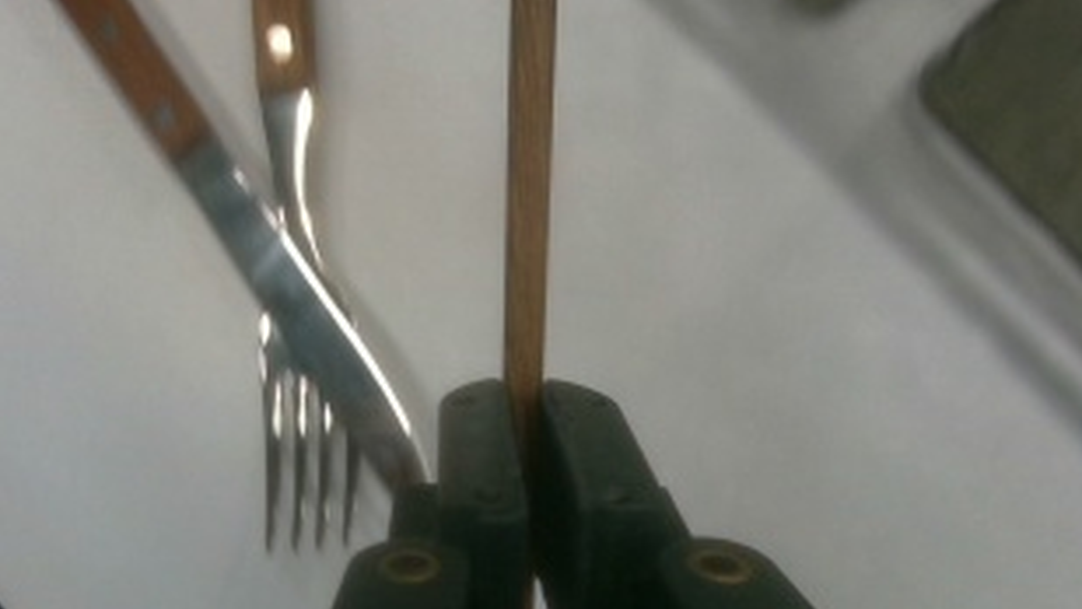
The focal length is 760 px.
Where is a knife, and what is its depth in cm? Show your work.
Location: (327, 348)
Endpoints: (218, 233), (265, 203)
Apparent size = √((265 − 218)² + (233 − 203)²) = 56 px
Actual size ≈ 1.3 cm
Distance = focal length × actual size ÷ apparent size = 760 × 1.3 ÷ 56 = 17.6 cm
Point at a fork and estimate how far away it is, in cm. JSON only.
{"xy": [299, 407], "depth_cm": 17.8}
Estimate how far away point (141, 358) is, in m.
0.18
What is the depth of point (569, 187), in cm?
18.2
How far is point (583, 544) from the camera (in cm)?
7.3
